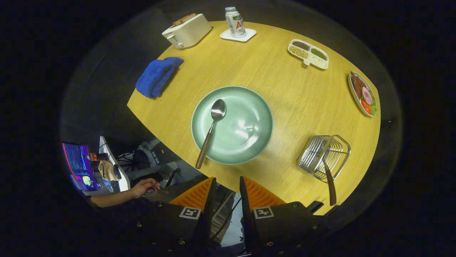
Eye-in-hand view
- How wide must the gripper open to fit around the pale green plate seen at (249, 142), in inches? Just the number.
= 8.1
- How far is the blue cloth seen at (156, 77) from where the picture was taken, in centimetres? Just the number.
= 28.7
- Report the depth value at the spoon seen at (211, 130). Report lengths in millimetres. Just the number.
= 290
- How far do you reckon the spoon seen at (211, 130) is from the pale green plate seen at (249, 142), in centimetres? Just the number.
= 10.2
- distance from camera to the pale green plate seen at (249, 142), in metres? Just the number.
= 0.283
